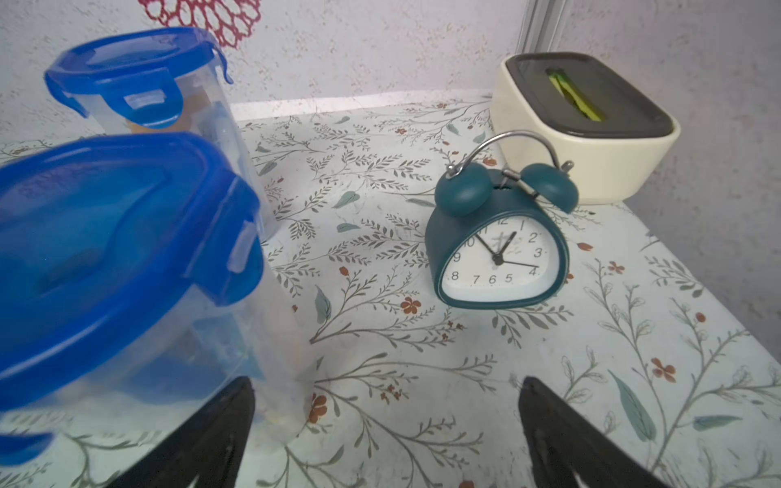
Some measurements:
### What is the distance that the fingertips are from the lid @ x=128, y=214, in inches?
Something like 4.1 inches.

